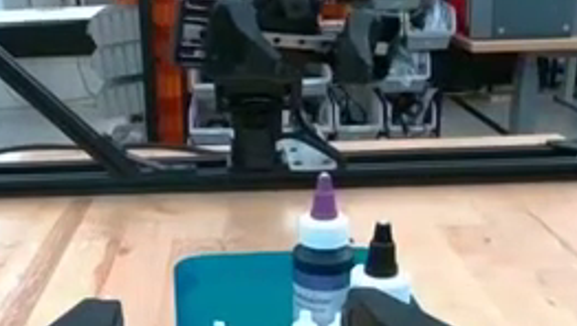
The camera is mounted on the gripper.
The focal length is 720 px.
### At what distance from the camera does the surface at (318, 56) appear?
approximately 587 mm

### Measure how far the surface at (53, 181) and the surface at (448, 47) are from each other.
approximately 2338 mm

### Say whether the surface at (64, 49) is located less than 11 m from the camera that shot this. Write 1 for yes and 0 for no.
1

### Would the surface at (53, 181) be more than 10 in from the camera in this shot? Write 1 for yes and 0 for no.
1

